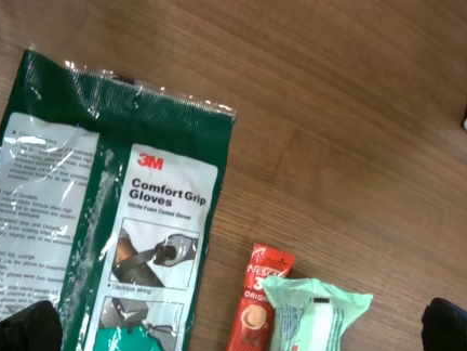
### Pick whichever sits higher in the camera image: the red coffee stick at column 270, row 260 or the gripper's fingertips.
The red coffee stick at column 270, row 260

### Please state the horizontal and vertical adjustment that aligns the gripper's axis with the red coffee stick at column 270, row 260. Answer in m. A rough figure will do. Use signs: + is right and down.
[0.02, 0.08]

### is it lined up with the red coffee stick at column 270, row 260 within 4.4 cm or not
No

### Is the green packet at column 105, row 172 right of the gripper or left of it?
left

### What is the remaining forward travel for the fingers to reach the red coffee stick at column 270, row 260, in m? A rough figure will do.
0.14

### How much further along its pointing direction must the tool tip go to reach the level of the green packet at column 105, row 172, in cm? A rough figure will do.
13

